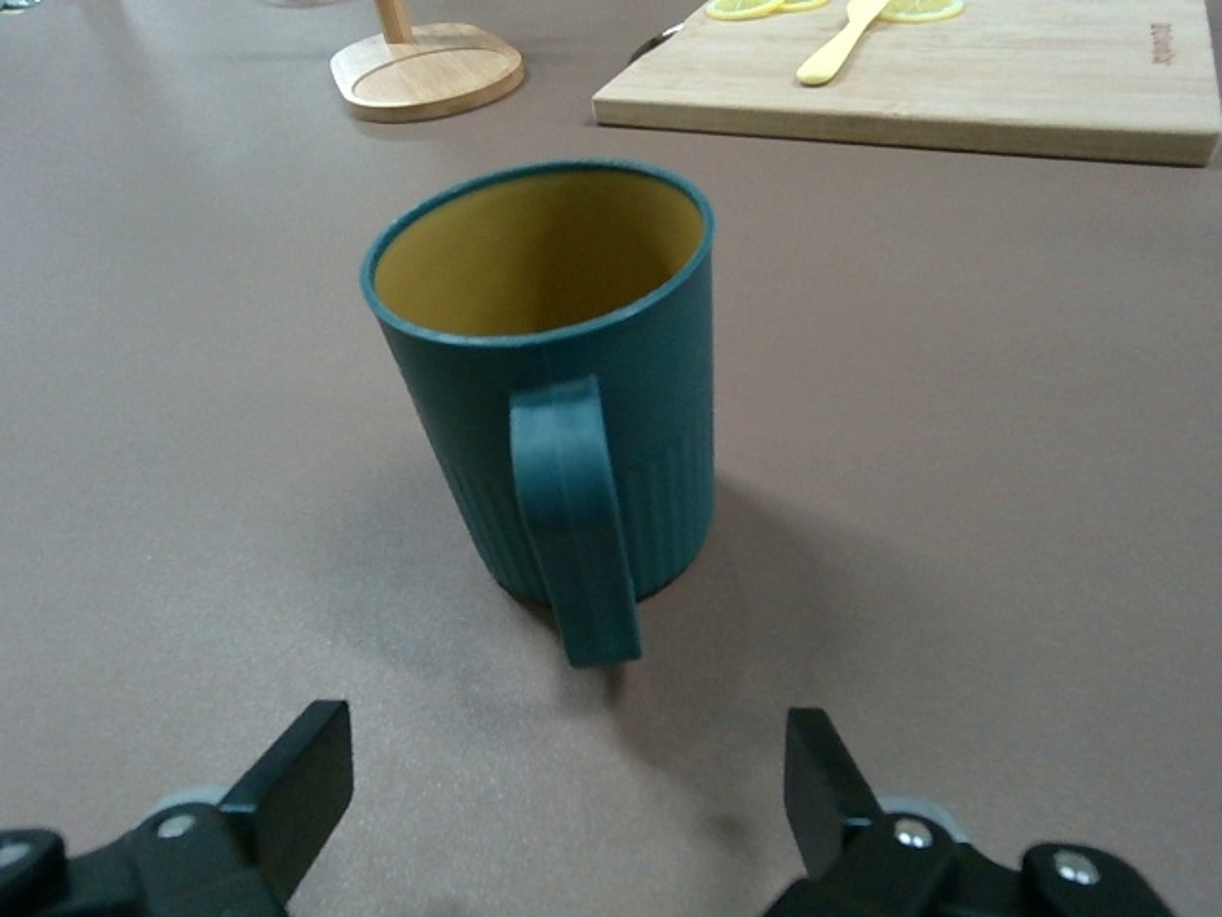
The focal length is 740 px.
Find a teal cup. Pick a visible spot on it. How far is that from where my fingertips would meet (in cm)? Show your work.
Where the fingertips would meet: pixel (570, 746), depth ≈ 16.4 cm
Teal cup: pixel (541, 295), depth ≈ 21.8 cm
Ahead = object depth - fingertip depth = 21.8 - 16.4 = 5.4 cm
Right of the fingertips ≈ -1.2 cm
Down from the fingertips ≈ -11.3 cm
Straight-line distance = sqrt(ahead^2 + right^2 + down^2) = sqrt(5.4^2 + (-1.2)^2 + (-11.3)^2) = 12.6 cm
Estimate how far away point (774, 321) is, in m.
0.30
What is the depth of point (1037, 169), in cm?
36.5
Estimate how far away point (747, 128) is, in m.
0.43
